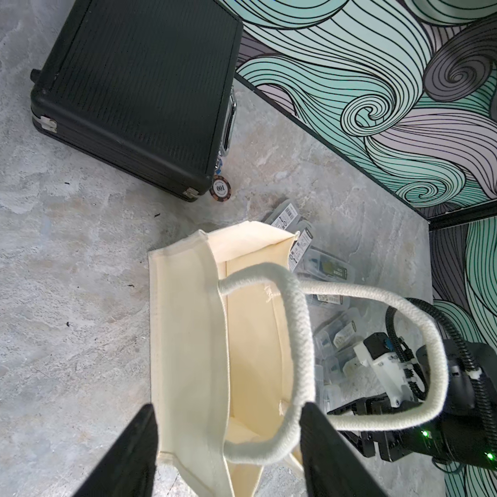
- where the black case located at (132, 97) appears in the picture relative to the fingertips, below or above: above
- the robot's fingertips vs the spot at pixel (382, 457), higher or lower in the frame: higher
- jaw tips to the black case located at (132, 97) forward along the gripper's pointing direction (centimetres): 31.7
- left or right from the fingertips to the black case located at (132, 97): left
